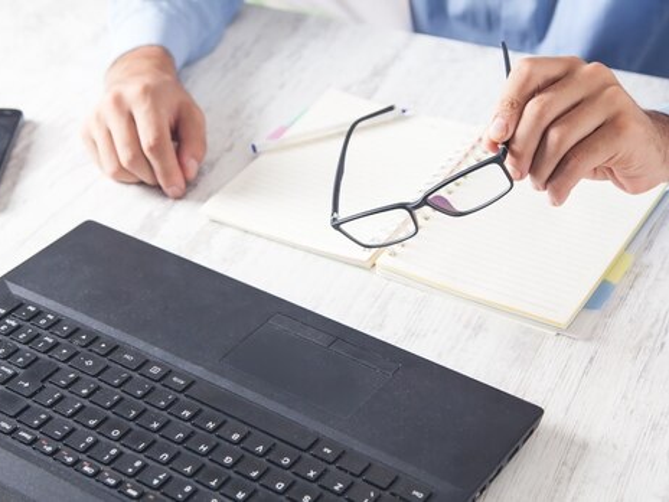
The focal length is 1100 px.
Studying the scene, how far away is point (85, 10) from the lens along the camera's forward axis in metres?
1.36

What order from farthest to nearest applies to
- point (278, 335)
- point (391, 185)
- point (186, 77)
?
point (186, 77), point (391, 185), point (278, 335)

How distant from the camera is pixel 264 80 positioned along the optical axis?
3.90 ft

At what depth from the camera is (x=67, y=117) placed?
116cm

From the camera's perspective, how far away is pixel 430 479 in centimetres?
71

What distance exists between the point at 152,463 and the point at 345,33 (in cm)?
66

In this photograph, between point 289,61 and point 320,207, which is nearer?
point 320,207

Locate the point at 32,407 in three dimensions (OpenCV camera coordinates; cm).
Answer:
(-22, 11, 79)

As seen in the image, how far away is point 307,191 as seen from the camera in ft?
3.31

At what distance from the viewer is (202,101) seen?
117cm

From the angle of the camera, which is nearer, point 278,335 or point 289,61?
point 278,335

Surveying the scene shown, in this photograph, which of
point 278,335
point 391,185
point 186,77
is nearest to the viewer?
point 278,335

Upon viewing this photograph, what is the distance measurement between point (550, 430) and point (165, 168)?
17.6 inches

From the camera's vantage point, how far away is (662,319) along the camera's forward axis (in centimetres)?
87

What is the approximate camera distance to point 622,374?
0.83m

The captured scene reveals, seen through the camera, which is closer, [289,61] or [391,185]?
[391,185]

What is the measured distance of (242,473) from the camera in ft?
2.39

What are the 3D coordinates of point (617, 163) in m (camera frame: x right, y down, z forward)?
(0.23, -0.07, 0.90)

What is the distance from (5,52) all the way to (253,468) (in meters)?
0.74

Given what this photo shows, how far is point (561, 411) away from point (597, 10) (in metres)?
0.67

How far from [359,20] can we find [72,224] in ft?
1.89

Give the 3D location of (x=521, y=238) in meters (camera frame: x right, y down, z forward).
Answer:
(0.16, -0.01, 0.93)

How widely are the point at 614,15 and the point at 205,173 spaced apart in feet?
1.86
